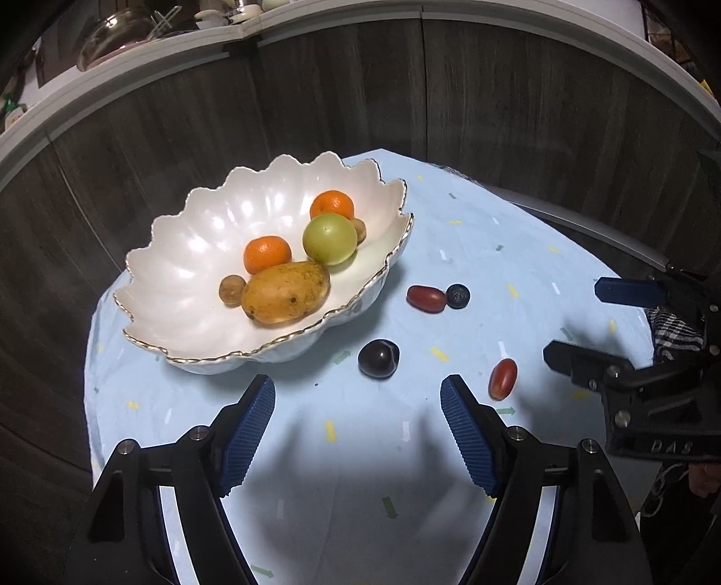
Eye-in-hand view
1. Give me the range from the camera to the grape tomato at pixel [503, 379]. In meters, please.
0.163
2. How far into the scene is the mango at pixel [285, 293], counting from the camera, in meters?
0.199
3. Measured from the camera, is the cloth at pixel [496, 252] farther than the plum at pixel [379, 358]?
yes
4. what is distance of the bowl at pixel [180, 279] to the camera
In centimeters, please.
25.6
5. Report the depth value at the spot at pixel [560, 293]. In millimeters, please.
211
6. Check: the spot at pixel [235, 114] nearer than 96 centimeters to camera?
yes
